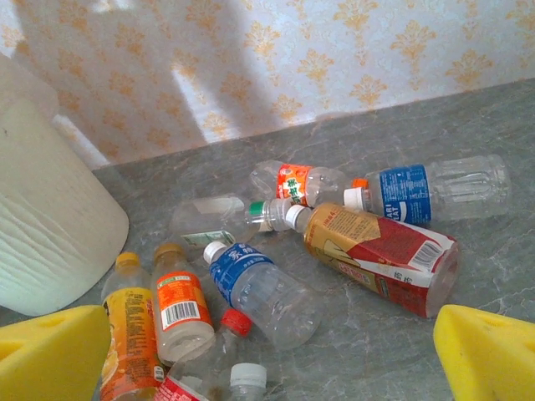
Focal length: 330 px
If I crop a thin strip at a time from the left side, which of the barcoded bottle at pixel (182,322) or the blue-labelled bottle at pixel (279,304) stays in the picture longer?
the blue-labelled bottle
Which direction, left or right, would you tug the barcoded bottle at pixel (182,322) to get it farther from the middle of the image?
left
